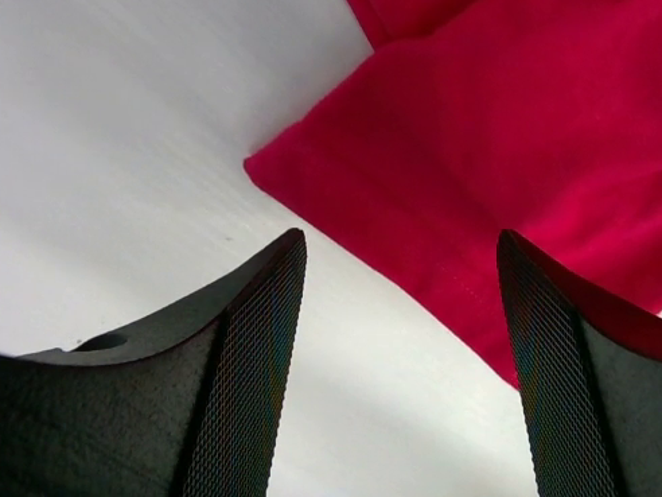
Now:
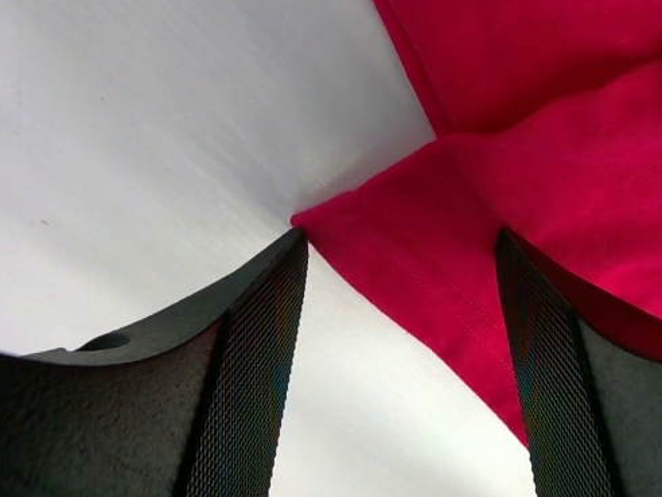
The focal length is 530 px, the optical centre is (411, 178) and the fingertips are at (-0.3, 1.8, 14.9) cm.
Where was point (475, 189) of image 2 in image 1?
[421, 105]
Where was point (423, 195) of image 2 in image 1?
[369, 117]
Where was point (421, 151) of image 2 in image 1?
[361, 68]
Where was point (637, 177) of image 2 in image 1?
[583, 81]
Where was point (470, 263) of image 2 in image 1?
[429, 190]
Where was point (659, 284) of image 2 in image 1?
[621, 200]
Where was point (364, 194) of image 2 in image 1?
[313, 124]
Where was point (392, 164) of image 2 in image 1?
[333, 85]
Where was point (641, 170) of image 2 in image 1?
[586, 73]
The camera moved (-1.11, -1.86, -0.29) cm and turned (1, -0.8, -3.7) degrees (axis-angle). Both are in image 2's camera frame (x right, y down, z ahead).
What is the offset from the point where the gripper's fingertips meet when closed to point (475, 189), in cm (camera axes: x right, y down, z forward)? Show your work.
Match in image 1: (421, 105)
Lens distortion: small
Corrected for the turn = (421, 105) rotated by (-1, 0.8, 3.7) degrees = (433, 115)
Disparity in y = 115 - 189 = -74 px
Pixels from centre = 115 - 178 = -63 px
Depth = (focal length × move down - pixels from centre × move ahead) / disparity = (530 × (-1.86) - (-63) × (-0.29)) / (-74) = (-985.8 - 18.27) / (-74) = -1004.07 / (-74) = 13.6 cm
Right of the camera = (x - centre x) × depth / focal length = (475 - 411) × 13.6 / 530 = 1.6 cm
Down from the camera = (y - centre y) × depth / focal length = (189 - 178) × 13.6 / 530 = 0.3 cm
Offset = (right, down, depth) - fingertips = (1.6, 0.3, 13.6) - (-0.3, 1.8, 14.9) = (1.9, -1.5, -1.3) cm
Between the fingers? no
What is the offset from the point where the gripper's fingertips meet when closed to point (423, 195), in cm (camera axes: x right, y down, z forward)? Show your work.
Match in image 1: (369, 117)
Lens distortion: small
Corrected for the turn = (369, 117) rotated by (-1, 0.8, 3.7) degrees = (380, 124)
Disparity in y = 124 - 195 = -71 px
Pixels from centre = 124 - 178 = -54 px
Depth = (focal length × move down - pixels from centre × move ahead) / disparity = (530 × (-1.86) - (-54) × (-0.29)) / (-71) = (-985.8 - 15.66) / (-71) = -1001.46 / (-71) = 14.1 cm
Right of the camera = (x - centre x) × depth / focal length = (423 - 411) × 14.1 / 530 = 0.3 cm
Down from the camera = (y - centre y) × depth / focal length = (195 - 178) × 14.1 / 530 = 0.5 cm
Offset = (right, down, depth) - fingertips = (0.3, 0.5, 14.1) - (-0.3, 1.8, 14.9) = (0.6, -1.3, -0.8) cm
Between the fingers? maybe
